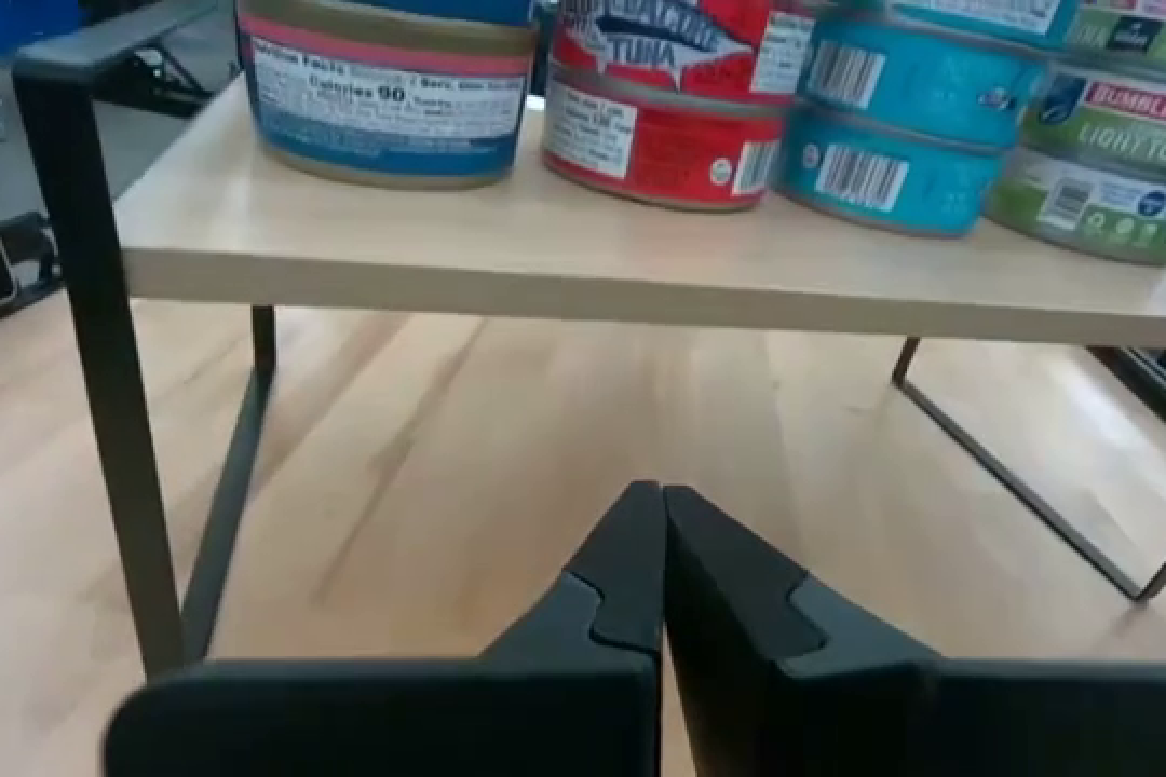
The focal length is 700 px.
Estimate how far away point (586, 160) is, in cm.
22.3
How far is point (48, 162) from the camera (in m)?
0.124
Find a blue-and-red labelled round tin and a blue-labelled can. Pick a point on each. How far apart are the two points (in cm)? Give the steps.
Blue-and-red labelled round tin: pixel (717, 50), depth ≈ 19.9 cm
Blue-labelled can: pixel (905, 182), depth ≈ 23.9 cm
Difference in the image plane ≈ 7.6 cm
Depth difference = 23.9 - 19.9 = 4.0 cm
Total distance = √(difference in the image plane² + depth difference²) = √(7.6² + 4.0²) = 8.6 cm
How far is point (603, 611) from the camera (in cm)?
6.5
